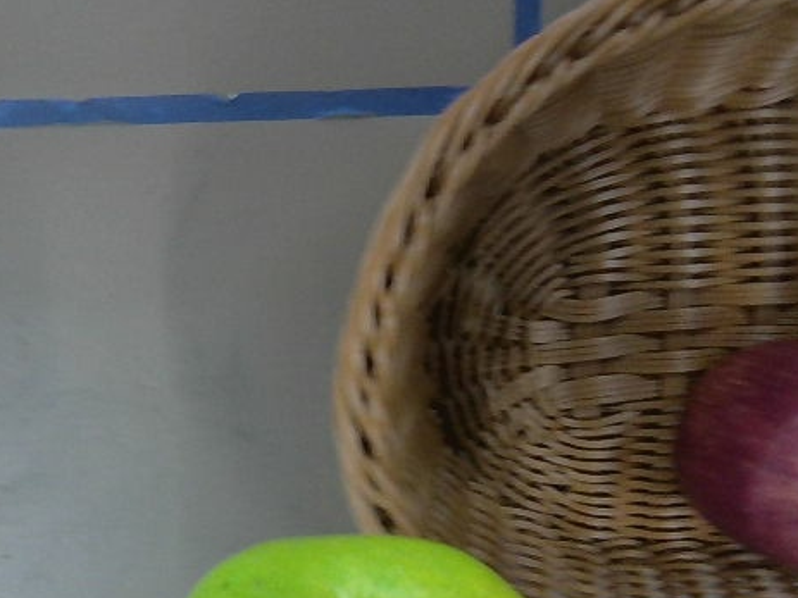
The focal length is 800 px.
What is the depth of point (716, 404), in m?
0.28
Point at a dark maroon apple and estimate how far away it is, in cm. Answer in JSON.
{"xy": [764, 423], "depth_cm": 25.7}
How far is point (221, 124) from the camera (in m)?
0.29
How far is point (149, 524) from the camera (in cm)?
32.0
